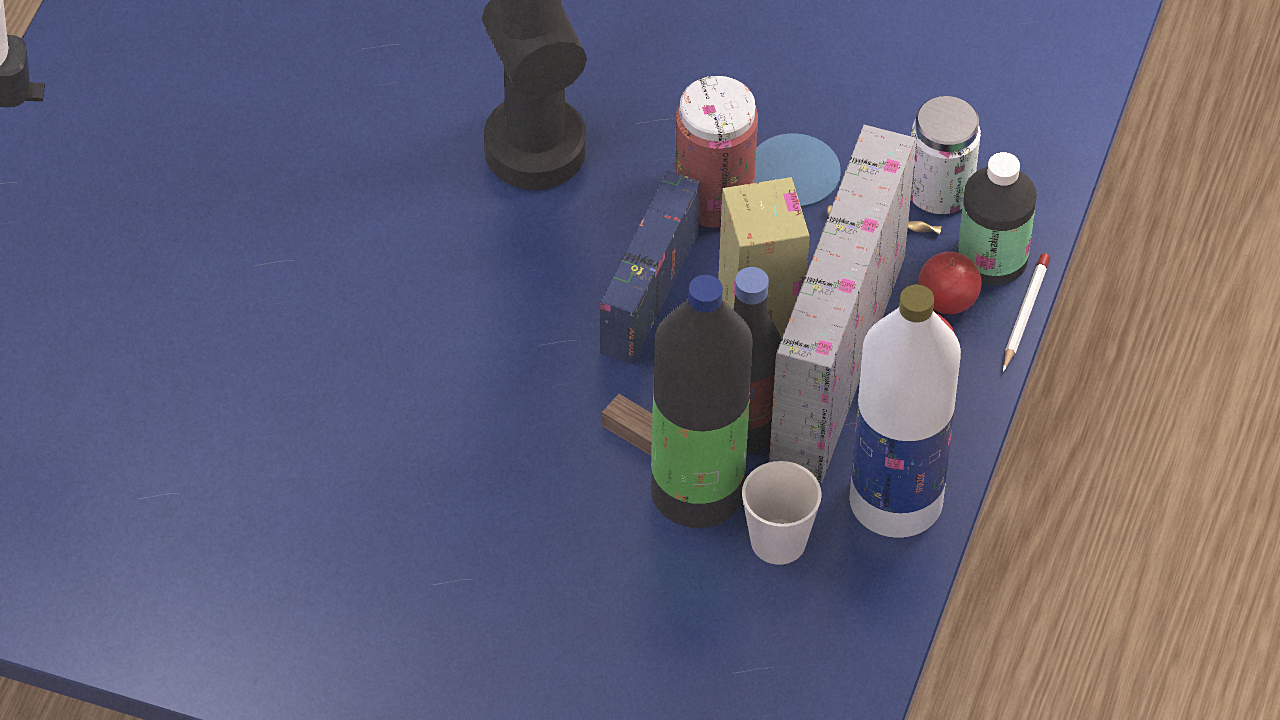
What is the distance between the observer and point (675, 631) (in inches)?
162.80

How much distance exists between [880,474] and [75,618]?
75.0cm

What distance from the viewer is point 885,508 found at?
4.166m

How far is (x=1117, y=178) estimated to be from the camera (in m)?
5.373

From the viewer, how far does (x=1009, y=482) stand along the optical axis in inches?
201.13

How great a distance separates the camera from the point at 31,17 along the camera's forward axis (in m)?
5.500

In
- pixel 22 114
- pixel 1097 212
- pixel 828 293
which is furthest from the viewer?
pixel 1097 212

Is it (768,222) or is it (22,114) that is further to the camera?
(22,114)

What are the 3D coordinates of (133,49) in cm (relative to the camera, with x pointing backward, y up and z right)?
(-454.1, 31.3, -51.0)

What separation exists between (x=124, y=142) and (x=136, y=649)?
23.55 inches

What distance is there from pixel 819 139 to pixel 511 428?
466mm

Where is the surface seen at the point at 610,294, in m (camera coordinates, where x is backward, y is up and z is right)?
(-4.261, 0.062, -0.028)

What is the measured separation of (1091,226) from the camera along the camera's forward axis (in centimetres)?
533.0

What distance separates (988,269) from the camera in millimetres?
4359

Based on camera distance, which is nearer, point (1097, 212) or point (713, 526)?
point (713, 526)

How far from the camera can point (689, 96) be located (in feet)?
14.178

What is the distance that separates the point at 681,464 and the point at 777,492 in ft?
0.352
